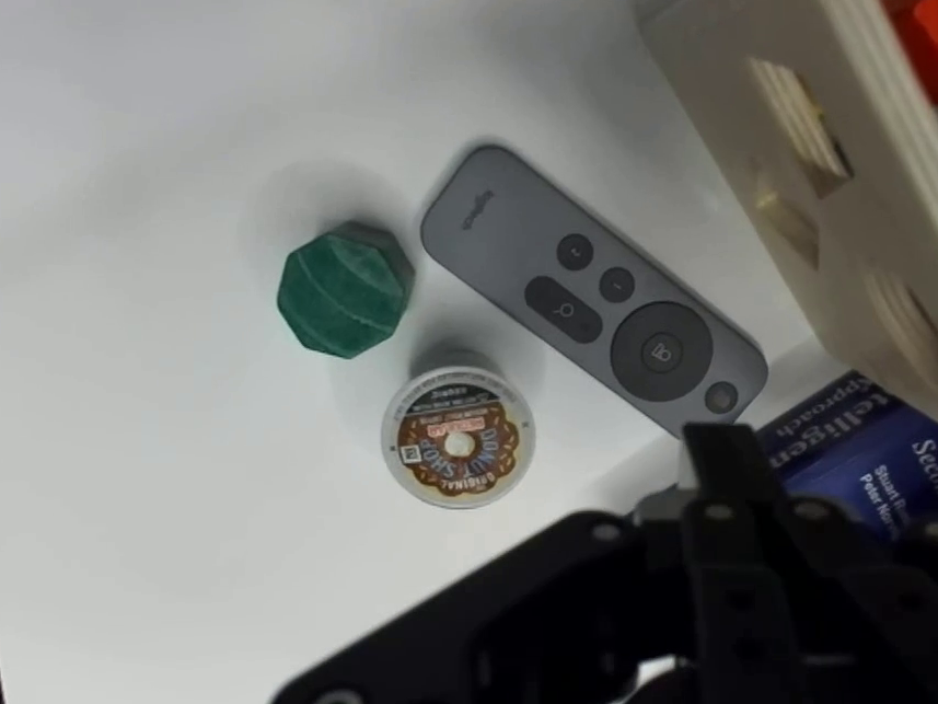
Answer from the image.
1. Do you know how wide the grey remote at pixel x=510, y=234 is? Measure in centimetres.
about 4.6 centimetres
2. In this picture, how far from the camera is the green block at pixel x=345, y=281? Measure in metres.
about 0.252 metres
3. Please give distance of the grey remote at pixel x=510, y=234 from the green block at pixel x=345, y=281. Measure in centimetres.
about 6.4 centimetres
